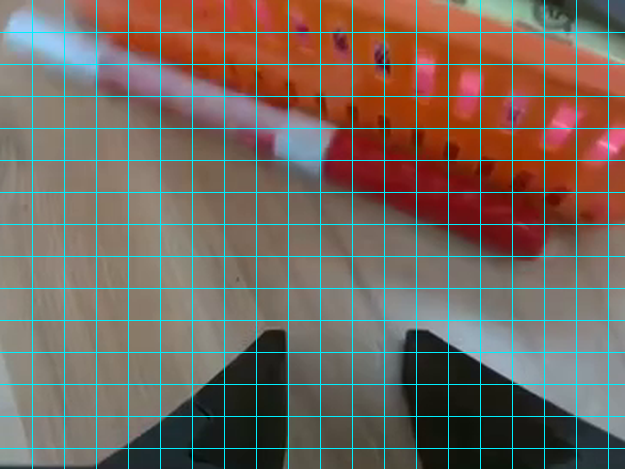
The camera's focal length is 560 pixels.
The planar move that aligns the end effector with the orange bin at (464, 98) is 1.5 centimetres right and 4.8 centimetres up.
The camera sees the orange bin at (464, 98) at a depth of 8.4 centimetres.
